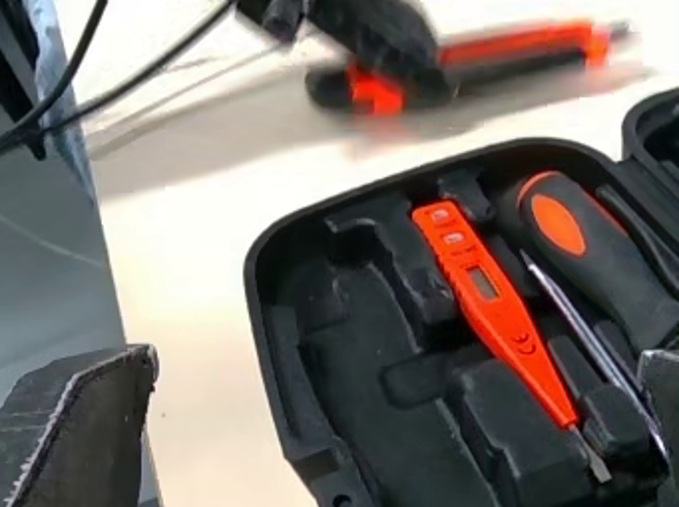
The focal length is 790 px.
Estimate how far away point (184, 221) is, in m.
0.336
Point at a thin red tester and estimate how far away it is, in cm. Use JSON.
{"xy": [496, 303], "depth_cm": 25.4}
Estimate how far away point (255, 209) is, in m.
0.334
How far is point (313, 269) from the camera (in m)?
0.290
